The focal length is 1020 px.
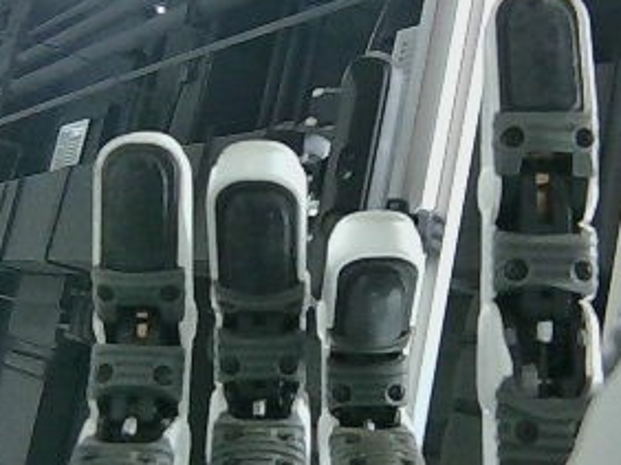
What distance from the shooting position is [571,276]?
174 mm

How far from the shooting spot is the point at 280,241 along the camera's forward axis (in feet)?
0.630

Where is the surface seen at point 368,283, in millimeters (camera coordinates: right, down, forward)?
(11, 9, 187)

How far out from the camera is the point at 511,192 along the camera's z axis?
19.1 centimetres

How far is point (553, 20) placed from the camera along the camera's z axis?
186 mm

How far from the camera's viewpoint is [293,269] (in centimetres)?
19.1

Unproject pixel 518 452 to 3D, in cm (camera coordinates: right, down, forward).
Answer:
(3.5, 3.7, 17.3)

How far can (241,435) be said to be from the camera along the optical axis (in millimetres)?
188

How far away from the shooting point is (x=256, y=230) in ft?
0.633

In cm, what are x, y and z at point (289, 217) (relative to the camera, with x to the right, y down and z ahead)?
(-0.4, -0.3, 19.2)

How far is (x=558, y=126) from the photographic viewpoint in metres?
0.188

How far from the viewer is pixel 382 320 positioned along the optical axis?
19.0cm
